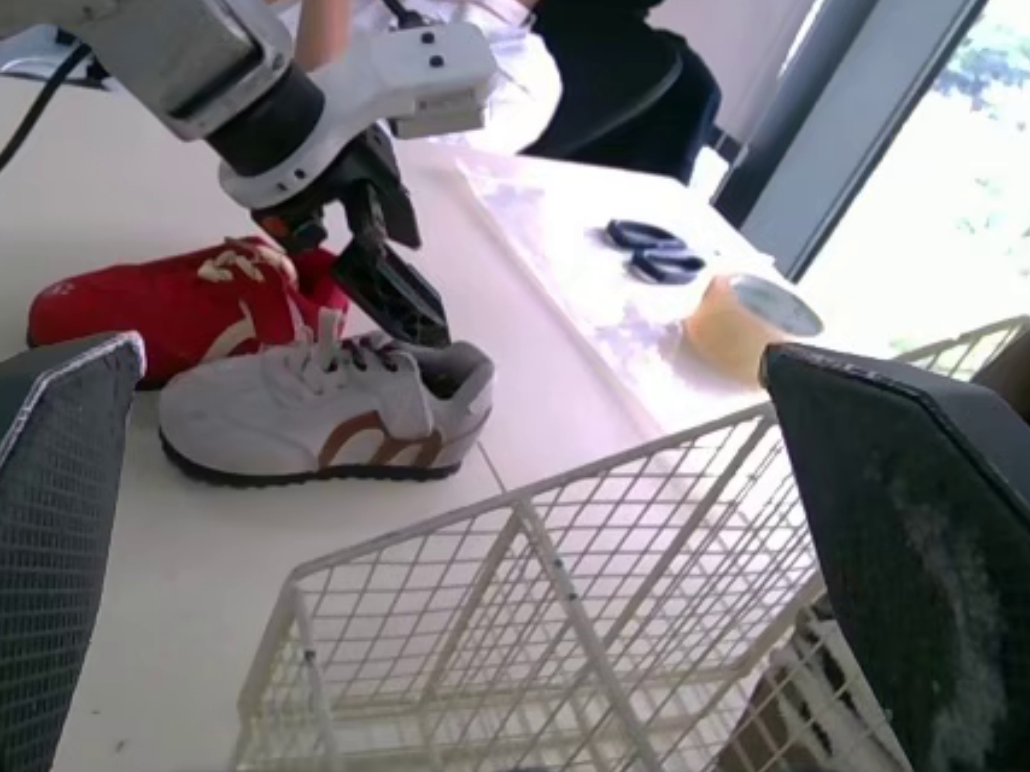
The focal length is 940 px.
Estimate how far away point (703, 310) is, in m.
0.626
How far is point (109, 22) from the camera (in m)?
0.310
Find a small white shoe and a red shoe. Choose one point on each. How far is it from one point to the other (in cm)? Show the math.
Small white shoe: at (367, 406), depth ≈ 39.9 cm
Red shoe: at (232, 297), depth ≈ 42.5 cm
Difference across the image ≈ 7.8 cm
Depth difference = 42.5 - 39.9 = 2.6 cm
Straight-line distance = sqrt(difference across the image^2 + depth difference^2) = sqrt(7.8^2 + 2.6^2) = 8.2 cm
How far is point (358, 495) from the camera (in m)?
0.420
